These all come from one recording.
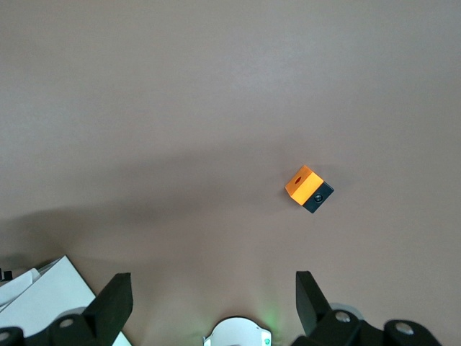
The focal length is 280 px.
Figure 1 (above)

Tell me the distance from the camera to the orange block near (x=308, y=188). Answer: In camera coordinates, the orange block near (x=308, y=188) has a depth of 23.4 inches.
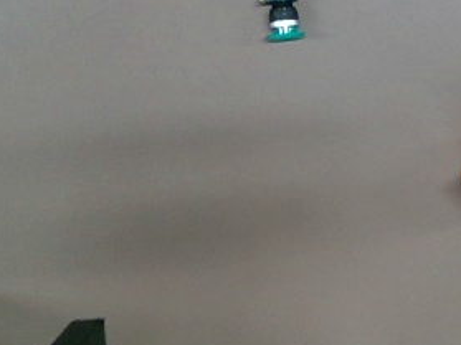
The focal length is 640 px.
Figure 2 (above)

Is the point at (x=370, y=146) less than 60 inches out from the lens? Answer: Yes.
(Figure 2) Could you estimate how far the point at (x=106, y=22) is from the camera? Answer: The estimated depth of the point at (x=106, y=22) from the camera is 26.3 inches.
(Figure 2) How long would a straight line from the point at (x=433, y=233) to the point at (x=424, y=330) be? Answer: The estimated distance from the point at (x=424, y=330) to the point at (x=433, y=233) is 4.4 inches.
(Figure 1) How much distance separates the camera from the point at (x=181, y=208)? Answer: Relative to the camera, the point at (x=181, y=208) sits at a depth of 26.9 inches.
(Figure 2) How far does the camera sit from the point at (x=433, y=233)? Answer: Relative to the camera, the point at (x=433, y=233) sits at a depth of 26.0 inches.
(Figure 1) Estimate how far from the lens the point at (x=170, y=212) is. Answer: Along the camera's viewing axis, the point at (x=170, y=212) is 27.0 inches out.
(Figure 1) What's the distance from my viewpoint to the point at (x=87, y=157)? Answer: Along the camera's viewing axis, the point at (x=87, y=157) is 25.7 inches out.
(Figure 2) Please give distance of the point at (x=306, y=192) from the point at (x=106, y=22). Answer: The distance separating the point at (x=306, y=192) and the point at (x=106, y=22) is roughly 10.6 inches.
